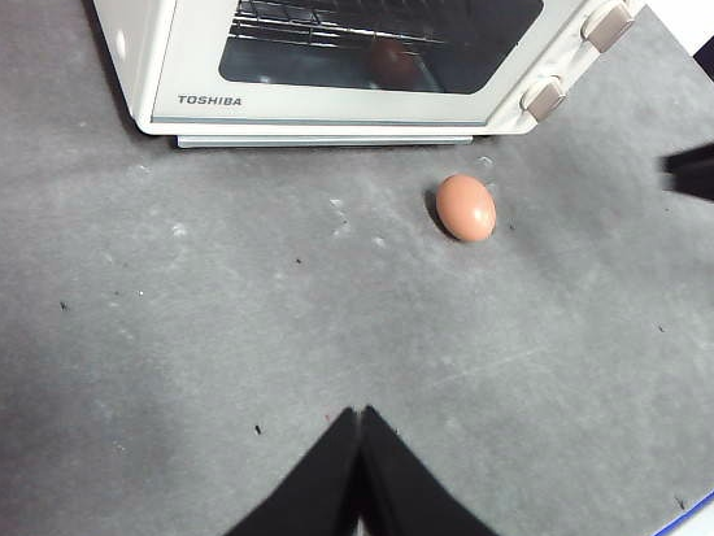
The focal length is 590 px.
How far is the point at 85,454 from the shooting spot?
0.28 meters

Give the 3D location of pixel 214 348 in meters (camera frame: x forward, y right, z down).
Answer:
(0.342, -0.083, 0.047)

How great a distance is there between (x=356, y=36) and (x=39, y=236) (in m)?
0.22

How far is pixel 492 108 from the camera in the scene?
51.1cm

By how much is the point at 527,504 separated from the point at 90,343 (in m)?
0.28

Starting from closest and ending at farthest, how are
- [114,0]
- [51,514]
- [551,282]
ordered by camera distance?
[51,514] < [114,0] < [551,282]

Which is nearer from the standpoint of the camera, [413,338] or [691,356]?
[413,338]

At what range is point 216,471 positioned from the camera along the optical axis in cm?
30.6

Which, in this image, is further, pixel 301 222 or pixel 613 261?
pixel 613 261

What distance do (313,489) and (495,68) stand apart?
0.44 m

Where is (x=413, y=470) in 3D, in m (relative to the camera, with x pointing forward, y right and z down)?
(0.090, 0.009, 0.031)

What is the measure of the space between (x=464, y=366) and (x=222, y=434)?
17.9 centimetres

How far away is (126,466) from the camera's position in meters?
0.29

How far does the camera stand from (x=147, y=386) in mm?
314

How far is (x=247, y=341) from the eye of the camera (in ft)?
1.16

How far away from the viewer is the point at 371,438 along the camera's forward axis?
10.3 centimetres

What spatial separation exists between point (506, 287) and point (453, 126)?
0.15m

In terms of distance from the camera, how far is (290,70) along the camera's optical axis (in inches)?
14.90

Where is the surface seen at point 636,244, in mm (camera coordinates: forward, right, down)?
(594, 281, -23)

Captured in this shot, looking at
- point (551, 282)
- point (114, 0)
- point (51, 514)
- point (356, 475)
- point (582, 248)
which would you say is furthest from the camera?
point (582, 248)

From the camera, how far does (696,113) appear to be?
0.84 meters

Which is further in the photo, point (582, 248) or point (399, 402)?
point (582, 248)

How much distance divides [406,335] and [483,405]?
2.79 inches
